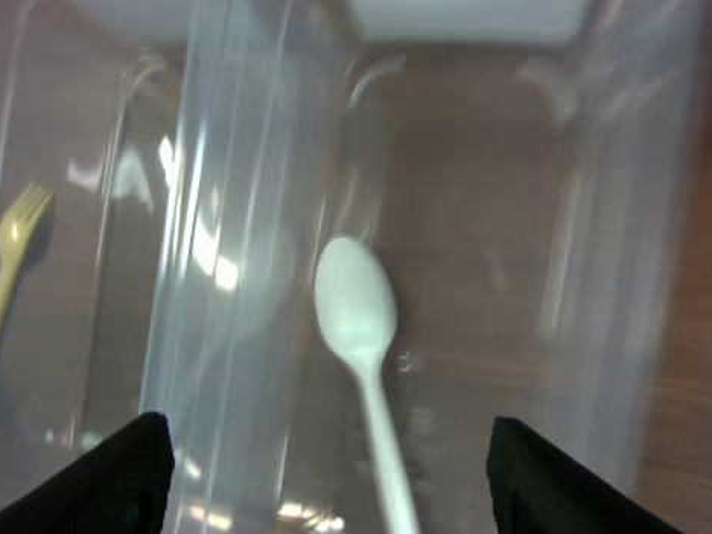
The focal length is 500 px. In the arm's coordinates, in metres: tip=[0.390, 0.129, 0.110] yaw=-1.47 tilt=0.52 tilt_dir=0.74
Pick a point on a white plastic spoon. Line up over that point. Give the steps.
White plastic spoon: pixel (355, 297)
Going straight down, the gripper lands at: (422, 334)
Gap right in the picture ≈ -0.029 m
Gap up in the picture ≈ 0.015 m
Picture right, in the arm's axes = (cos(yaw), sin(yaw)) = (cos(-1.47), sin(-1.47)) = (0.101, -0.995)
Picture up, in the arm's axes = (-sin(yaw), cos(yaw)) = (0.995, 0.101)
Move = gap right × picture right + gap up × picture up = -0.029 × (0.101, -0.995) + 0.015 × (0.995, 0.101) = (0.012, 0.030) m
New position = tip + move = (0.390, 0.129) + (0.012, 0.030) = (0.402, 0.159) m
Distance to move = √(0.012² + 0.030²) = 0.032 m
Lined up already (within 0.02 m)? 0.032 ≥ 0.02, so no
